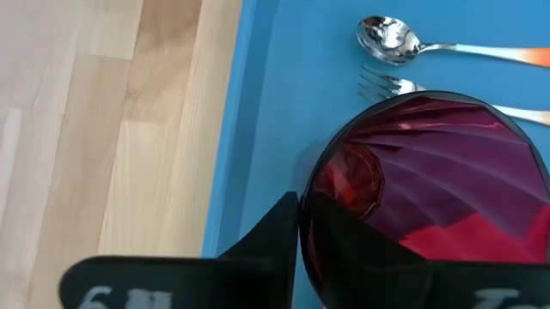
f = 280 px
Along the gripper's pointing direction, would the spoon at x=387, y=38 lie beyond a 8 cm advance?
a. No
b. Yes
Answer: b
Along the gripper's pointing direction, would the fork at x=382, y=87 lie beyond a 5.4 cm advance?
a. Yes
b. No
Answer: a
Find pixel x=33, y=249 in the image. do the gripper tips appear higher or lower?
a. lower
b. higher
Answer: b
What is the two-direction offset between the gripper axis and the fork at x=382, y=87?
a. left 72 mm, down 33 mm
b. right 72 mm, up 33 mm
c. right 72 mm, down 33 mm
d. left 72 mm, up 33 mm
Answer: b
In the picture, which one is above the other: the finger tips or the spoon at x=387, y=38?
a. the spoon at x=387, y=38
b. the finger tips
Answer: a
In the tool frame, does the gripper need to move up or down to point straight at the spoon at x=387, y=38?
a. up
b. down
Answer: a
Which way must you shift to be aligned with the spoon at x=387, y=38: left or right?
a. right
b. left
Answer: a
